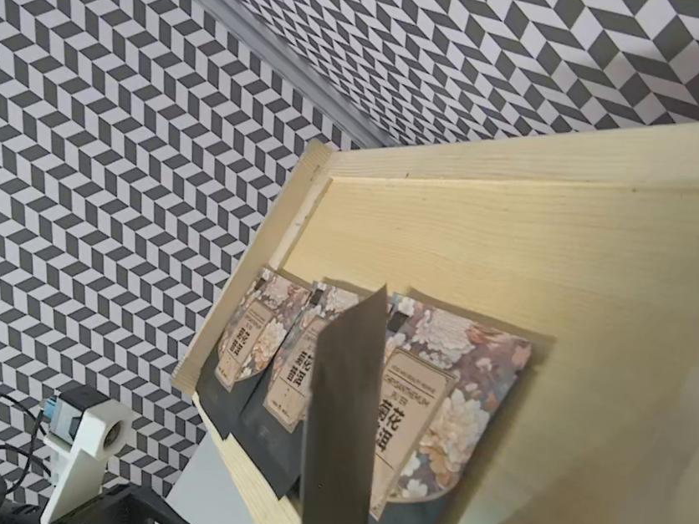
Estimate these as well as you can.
Compute the depth of point (246, 39) in camera coordinates. Measure in centimeters. 77
Is point (486, 271) nearer the camera than point (503, 477), or is it the reverse? point (503, 477)
For this image, determine the depth of point (14, 177). Measure in centimeters. 69
is point (559, 386) further away than 9.1 centimetres from cam
Yes or no? yes
Which is at a greater distance from the camera, point (229, 216) or point (694, 450)? point (229, 216)
